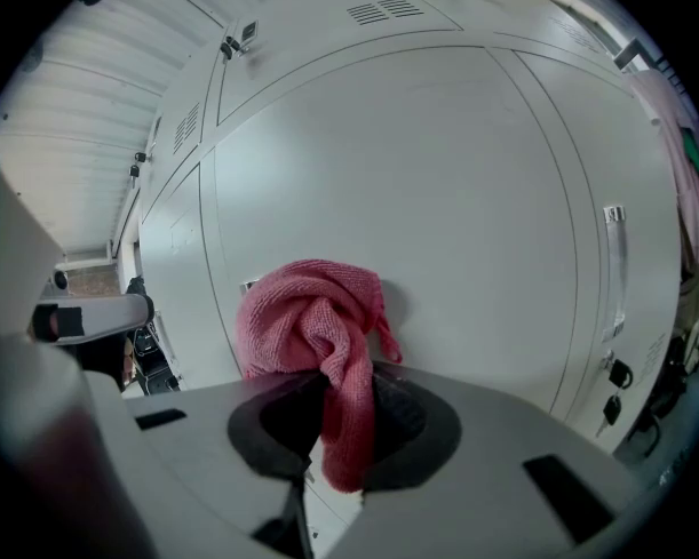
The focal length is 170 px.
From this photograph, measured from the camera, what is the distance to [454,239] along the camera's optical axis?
84mm

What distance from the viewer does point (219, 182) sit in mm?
125

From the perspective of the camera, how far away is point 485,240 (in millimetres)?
79

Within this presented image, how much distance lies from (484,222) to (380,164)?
67 mm

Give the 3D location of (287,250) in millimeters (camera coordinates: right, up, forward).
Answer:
(-42, 19, 113)

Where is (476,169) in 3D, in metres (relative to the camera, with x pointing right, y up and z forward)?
(0.071, 0.061, 0.074)

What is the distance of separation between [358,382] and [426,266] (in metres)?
0.070

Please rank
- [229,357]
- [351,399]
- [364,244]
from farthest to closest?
[229,357] > [364,244] > [351,399]

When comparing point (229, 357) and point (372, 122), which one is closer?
point (372, 122)

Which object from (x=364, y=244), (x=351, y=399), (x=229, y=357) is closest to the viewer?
(x=351, y=399)

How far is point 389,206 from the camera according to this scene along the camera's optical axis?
0.299ft

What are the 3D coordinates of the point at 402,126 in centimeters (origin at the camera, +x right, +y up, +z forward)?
(3.2, 9.2, 8.1)

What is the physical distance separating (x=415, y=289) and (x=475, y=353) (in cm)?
5.7

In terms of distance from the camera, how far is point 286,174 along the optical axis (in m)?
0.105

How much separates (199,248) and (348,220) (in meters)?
0.160

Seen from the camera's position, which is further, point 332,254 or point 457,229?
point 332,254

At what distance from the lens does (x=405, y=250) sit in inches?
3.63

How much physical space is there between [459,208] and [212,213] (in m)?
0.197

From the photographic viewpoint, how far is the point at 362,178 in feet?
0.304

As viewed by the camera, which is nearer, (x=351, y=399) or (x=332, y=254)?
(x=351, y=399)

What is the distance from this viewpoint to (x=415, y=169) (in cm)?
8.4

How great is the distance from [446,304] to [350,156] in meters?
0.105

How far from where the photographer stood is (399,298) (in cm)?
9.7
